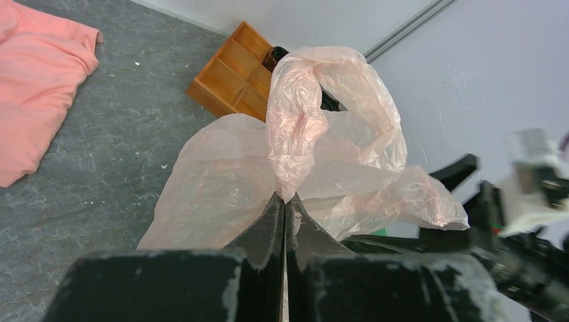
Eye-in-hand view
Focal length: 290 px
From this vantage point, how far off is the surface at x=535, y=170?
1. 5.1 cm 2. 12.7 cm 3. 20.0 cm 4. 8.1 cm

3

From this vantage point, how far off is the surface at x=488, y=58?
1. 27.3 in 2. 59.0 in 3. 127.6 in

1

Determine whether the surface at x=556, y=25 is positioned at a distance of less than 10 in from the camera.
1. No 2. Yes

1

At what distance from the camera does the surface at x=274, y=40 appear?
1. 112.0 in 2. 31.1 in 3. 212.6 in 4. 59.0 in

2

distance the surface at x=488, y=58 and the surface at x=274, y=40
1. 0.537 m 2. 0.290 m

1

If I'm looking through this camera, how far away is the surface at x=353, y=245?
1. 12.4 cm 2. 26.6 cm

2

